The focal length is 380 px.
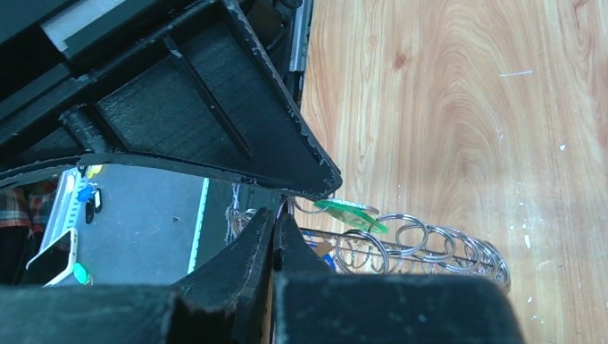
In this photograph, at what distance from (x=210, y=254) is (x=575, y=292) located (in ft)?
1.12

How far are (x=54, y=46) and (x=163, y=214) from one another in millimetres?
440

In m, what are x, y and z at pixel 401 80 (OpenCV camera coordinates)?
(0.092, -0.087, 0.368)

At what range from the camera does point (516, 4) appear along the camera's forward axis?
0.33 m

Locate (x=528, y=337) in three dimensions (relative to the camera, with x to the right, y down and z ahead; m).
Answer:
(0.145, 0.106, 0.249)

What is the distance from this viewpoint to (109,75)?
0.371ft

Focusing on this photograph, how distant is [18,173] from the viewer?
0.362 feet

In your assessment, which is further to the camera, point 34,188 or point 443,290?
point 34,188

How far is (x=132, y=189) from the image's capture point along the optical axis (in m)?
0.58

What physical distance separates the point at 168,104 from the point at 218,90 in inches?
0.69

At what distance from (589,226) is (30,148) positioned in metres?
0.30

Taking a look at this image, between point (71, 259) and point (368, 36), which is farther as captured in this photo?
point (71, 259)

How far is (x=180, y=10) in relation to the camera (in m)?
0.11

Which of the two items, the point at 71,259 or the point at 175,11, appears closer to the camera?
the point at 175,11

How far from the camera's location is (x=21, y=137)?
110 mm

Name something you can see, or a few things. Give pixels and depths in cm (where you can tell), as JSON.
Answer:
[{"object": "keyring", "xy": [416, 247]}, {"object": "green key", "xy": [351, 213], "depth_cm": 16.0}]

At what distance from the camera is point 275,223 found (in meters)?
0.13

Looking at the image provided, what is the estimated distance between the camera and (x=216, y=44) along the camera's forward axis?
129 mm
